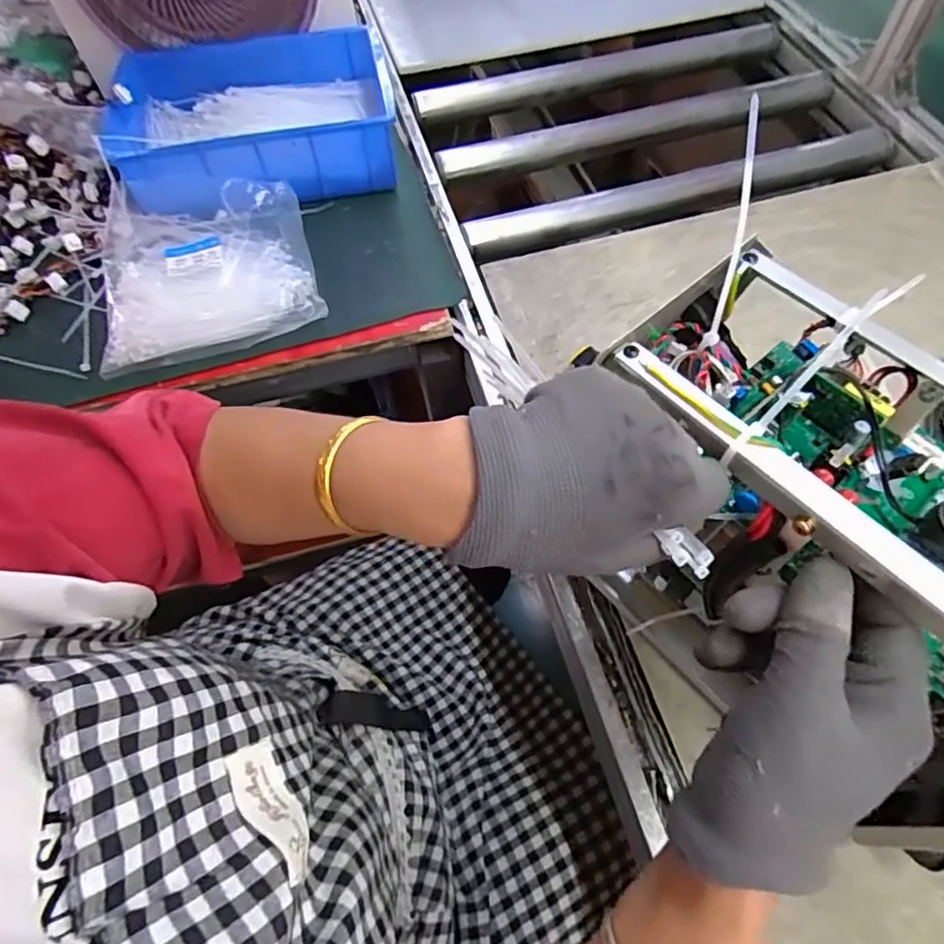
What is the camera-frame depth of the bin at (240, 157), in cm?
67.9
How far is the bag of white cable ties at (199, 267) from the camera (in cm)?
60.1
